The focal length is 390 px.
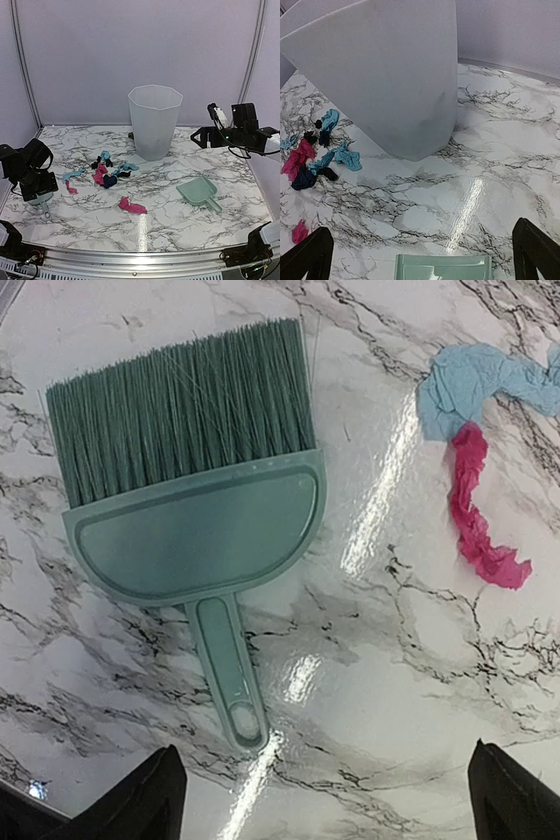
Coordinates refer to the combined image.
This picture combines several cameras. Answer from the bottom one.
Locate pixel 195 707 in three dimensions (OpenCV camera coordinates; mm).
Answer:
(-43, 72, 182)

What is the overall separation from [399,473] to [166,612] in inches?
4.91

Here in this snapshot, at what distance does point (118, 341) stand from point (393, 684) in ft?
0.713

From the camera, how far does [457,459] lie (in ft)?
0.551

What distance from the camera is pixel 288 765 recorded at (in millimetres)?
185

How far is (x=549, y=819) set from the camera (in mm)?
50

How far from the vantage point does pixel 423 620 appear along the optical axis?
177mm

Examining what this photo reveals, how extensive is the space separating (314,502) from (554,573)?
0.444 ft

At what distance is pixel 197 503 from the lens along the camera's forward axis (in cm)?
16.7

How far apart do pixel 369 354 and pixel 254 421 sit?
0.064m

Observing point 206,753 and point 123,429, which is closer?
point 123,429

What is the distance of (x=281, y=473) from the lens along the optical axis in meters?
0.164

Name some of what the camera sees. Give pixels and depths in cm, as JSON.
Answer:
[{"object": "brush", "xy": [193, 502], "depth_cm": 16.7}]

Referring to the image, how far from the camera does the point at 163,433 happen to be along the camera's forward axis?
6.44 inches

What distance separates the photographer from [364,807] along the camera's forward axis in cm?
18.8

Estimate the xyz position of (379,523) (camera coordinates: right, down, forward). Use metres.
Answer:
(0.045, -0.017, 0.173)
